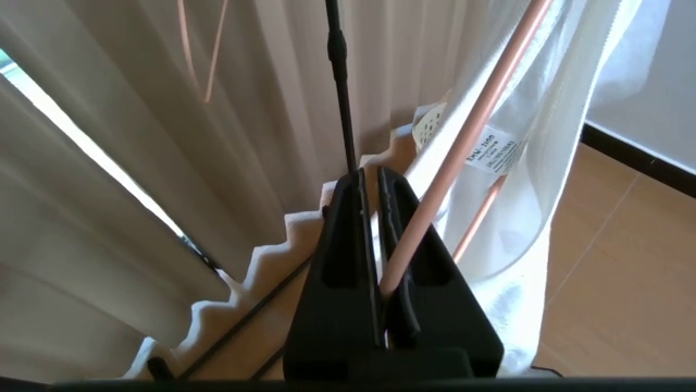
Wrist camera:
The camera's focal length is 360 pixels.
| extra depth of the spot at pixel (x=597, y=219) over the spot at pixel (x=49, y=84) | 717 millimeters |
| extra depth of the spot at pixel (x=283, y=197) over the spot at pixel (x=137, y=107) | 536 millimeters |
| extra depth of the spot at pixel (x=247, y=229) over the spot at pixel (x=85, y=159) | 528 millimeters |
